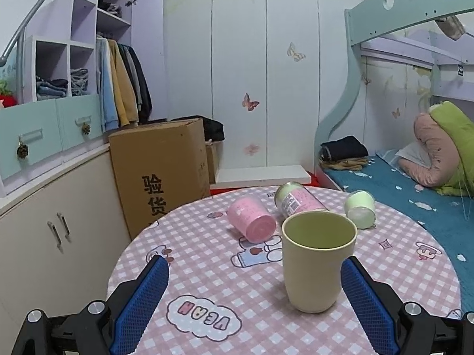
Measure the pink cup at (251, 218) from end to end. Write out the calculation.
True span ≈ 8.4 cm
Opposite edges: (235, 201), (270, 237)
Apparent span = √((270 − 235)² + (237 − 201)²) = 50 px
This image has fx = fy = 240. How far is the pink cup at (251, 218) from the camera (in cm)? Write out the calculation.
Depth = focal length × true span ÷ apparent span = 240 × 8.4 ÷ 50 = 40.3 cm
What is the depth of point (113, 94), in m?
1.073
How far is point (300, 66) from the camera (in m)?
1.565
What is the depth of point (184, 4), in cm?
132.1
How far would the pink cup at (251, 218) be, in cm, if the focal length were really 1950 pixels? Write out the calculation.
Depth = focal length × true span ÷ apparent span = 1950 × 8.4 ÷ 50 = 327.6 cm
